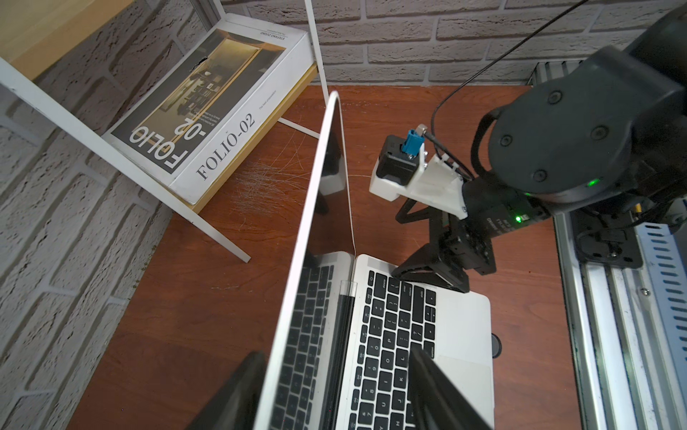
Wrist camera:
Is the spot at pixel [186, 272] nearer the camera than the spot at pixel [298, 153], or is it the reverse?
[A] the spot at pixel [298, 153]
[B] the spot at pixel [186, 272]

B

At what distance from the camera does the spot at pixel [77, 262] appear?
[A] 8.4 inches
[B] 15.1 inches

B

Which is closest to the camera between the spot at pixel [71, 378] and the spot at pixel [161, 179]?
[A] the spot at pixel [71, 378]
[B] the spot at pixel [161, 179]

B

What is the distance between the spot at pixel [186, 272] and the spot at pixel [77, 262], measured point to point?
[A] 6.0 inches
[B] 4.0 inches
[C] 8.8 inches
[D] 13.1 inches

A

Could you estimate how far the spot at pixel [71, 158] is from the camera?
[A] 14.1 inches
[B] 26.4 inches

A

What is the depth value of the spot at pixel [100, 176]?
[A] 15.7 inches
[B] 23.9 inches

A

